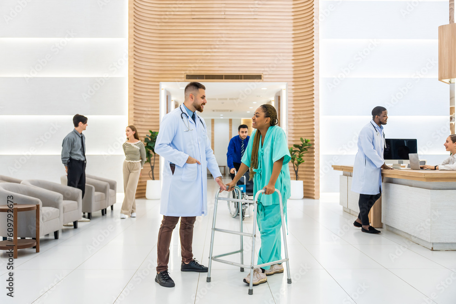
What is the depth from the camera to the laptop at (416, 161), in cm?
483.2
